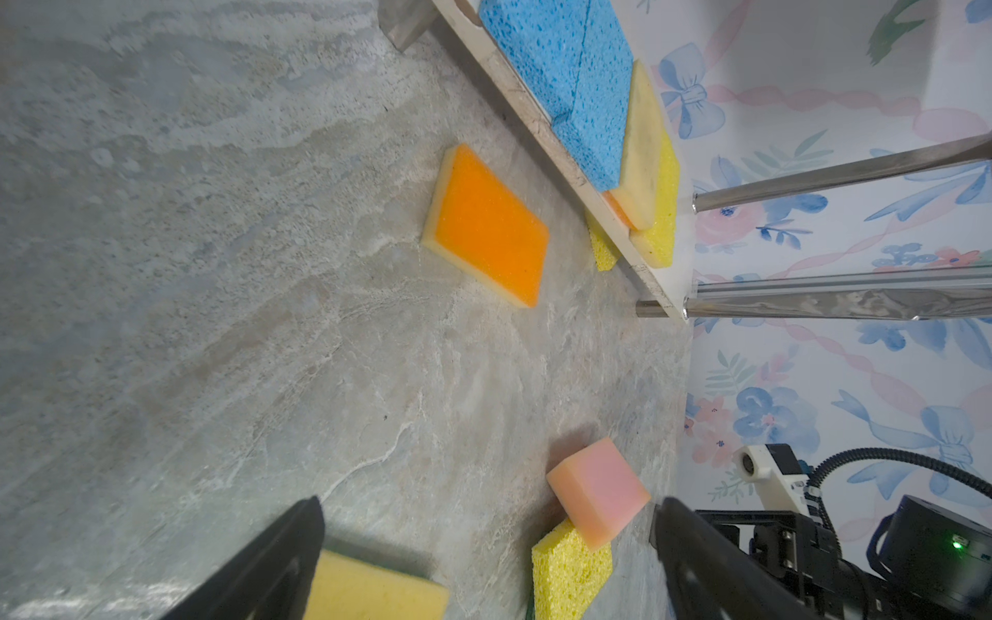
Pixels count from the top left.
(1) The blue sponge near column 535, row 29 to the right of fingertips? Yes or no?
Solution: yes
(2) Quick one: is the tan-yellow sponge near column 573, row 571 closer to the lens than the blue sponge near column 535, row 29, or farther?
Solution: farther
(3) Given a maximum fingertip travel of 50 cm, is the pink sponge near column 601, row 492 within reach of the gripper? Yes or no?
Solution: yes
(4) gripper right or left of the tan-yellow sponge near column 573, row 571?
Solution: left
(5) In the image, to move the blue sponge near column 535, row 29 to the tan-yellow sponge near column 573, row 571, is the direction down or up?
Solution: down
